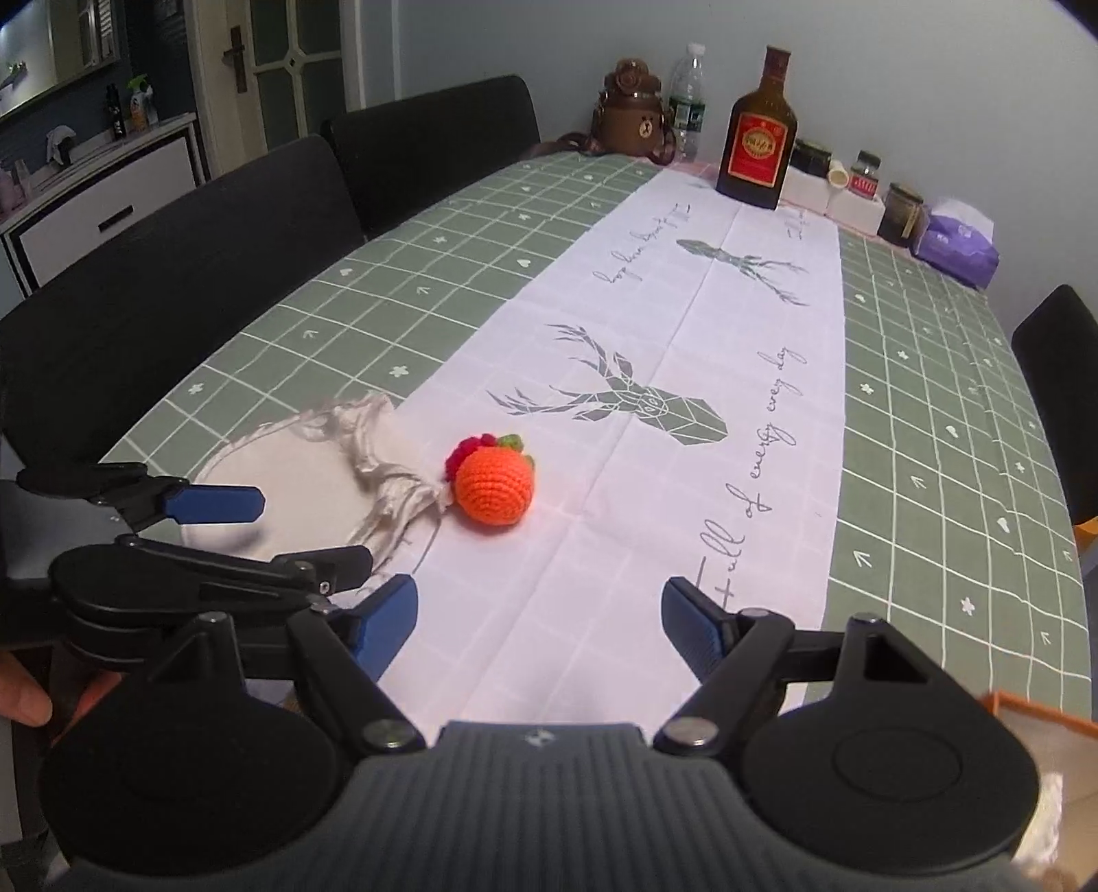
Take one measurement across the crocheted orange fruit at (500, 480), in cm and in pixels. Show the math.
True size ≈ 4.3 cm
Edge pixels: (451, 480), (533, 480)
Size in pixels = 533 - 451 = 82 px
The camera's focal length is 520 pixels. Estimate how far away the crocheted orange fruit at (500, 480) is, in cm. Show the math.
Depth = focal length × true size / size in pixels = 520 × 4.3 / 82 = 27.3 cm
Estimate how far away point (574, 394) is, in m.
0.354
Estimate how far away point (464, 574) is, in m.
0.263
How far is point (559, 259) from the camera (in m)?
0.479
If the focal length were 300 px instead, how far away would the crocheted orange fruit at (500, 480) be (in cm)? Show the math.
Depth = focal length × true size / size in pixels = 300 × 4.3 / 82 = 15.7 cm
